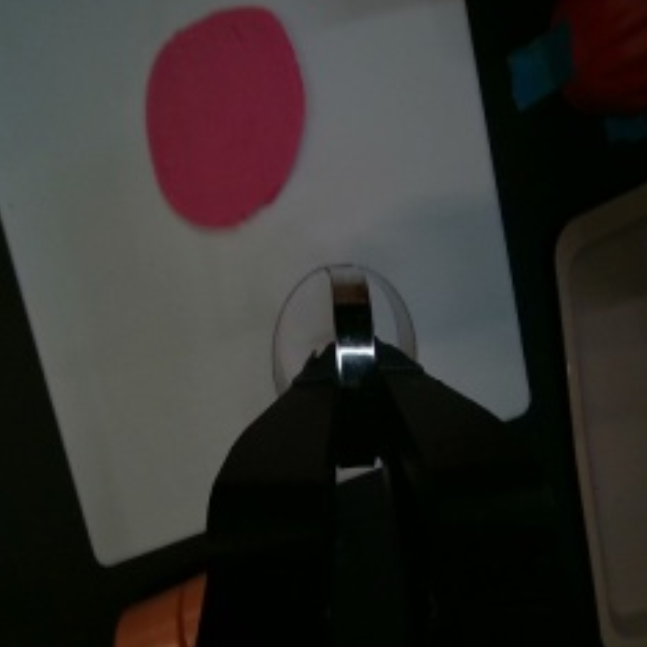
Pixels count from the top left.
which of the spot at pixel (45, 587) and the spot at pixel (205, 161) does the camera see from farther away the spot at pixel (45, 587)
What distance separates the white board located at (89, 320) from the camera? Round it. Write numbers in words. twenty-three centimetres
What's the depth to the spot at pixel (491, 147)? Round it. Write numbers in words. twenty-two centimetres
